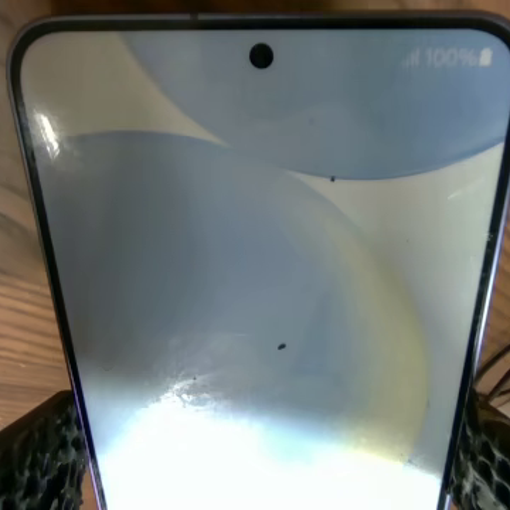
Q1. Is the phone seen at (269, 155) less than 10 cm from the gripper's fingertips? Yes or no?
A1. yes

